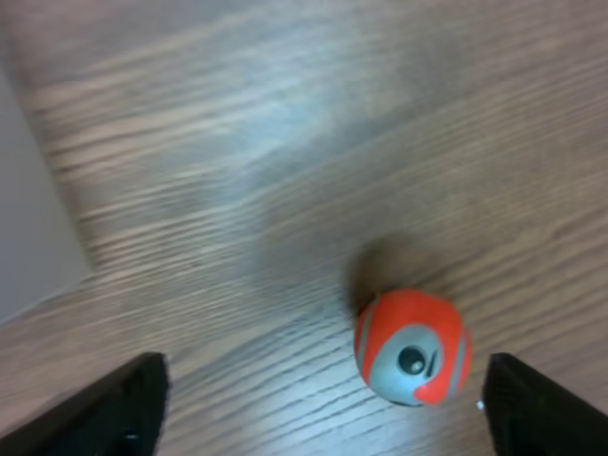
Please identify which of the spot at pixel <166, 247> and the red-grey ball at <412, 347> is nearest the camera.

The red-grey ball at <412, 347>

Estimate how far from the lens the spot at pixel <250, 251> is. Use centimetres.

23.2 centimeters

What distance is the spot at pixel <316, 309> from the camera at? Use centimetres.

23.7 centimeters

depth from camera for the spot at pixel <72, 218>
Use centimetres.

23.0 centimeters

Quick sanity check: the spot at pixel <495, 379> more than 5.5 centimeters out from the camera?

Yep

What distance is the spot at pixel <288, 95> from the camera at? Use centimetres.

21.9 centimeters

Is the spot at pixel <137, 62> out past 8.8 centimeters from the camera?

Yep

